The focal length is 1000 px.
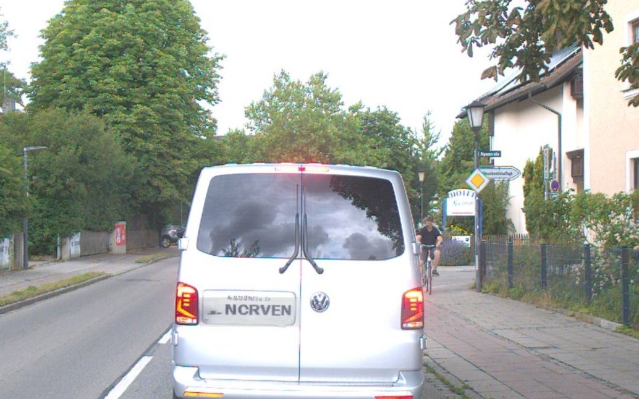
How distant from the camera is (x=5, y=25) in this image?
52.3 meters

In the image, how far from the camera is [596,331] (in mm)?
14304

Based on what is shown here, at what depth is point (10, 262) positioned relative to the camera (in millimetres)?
29763

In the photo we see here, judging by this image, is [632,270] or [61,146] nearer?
[632,270]

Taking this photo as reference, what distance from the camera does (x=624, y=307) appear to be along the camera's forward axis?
14536 millimetres

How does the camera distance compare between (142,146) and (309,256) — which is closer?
(309,256)

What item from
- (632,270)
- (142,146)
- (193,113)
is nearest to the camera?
(632,270)

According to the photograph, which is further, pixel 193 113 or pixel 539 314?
pixel 193 113

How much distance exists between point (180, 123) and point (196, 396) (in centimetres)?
4760

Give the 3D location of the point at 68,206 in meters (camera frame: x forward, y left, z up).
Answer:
(39.10, 9.94, -0.25)

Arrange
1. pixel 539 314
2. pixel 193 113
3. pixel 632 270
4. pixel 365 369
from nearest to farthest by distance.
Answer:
1. pixel 365 369
2. pixel 632 270
3. pixel 539 314
4. pixel 193 113

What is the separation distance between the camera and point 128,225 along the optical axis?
51755 millimetres

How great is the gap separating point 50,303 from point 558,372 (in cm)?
1167

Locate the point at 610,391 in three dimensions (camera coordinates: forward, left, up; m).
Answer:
(9.20, -2.65, -1.68)

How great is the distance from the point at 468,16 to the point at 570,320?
24.5 ft

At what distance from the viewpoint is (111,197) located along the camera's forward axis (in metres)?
47.4

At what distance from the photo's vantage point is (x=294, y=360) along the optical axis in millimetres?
6751

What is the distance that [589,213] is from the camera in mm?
17372

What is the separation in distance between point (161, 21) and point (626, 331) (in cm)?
4432

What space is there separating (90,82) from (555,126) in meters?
23.3

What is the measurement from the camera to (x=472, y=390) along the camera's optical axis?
381 inches

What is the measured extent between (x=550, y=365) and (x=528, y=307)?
696cm

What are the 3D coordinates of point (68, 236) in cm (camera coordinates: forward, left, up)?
(3916, 995, -139)
